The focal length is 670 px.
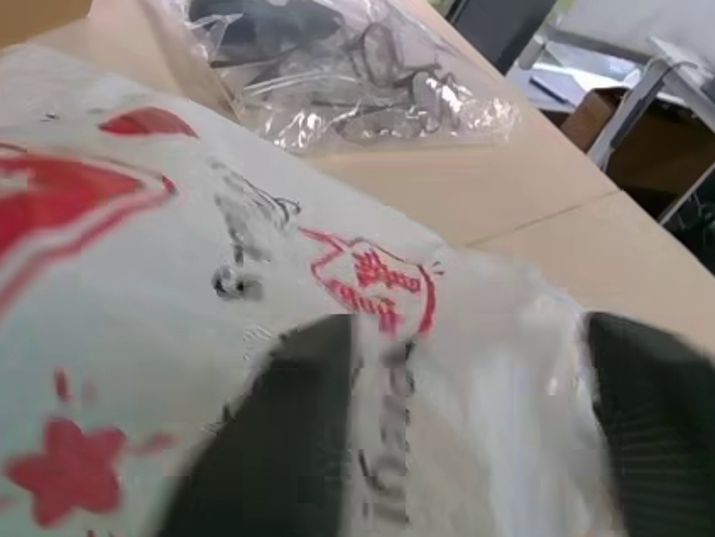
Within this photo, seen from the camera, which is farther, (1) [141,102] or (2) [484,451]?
(1) [141,102]

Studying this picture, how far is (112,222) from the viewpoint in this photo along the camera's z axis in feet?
0.423

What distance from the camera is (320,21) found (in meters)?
0.470

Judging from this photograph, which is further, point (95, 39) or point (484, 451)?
point (95, 39)

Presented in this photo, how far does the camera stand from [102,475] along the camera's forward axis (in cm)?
10.7

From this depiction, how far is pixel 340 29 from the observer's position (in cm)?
47.5

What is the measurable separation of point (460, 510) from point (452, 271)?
0.263 ft

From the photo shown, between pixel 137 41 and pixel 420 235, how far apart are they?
0.307m

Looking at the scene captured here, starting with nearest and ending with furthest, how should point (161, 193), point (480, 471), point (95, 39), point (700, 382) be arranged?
1. point (700, 382)
2. point (480, 471)
3. point (161, 193)
4. point (95, 39)

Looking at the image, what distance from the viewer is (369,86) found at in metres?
0.450

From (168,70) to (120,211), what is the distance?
32.0 centimetres

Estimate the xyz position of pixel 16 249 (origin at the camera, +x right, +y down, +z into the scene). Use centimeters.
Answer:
(-5.6, -0.3, 11.4)

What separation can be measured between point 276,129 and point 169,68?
0.267ft

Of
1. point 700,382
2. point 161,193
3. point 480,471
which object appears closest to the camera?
point 700,382

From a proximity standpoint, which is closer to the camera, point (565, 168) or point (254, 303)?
point (254, 303)

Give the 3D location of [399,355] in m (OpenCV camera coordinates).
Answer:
(0.009, 0.018, 0.135)

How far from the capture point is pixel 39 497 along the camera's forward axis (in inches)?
4.10

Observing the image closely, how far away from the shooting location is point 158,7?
1.486ft

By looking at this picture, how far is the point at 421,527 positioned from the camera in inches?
4.04

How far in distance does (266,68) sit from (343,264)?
0.286 metres

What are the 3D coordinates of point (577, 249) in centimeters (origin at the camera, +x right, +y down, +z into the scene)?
(17.2, -1.5, 51.1)

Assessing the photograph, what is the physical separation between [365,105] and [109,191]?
32.7 cm

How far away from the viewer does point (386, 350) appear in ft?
0.449
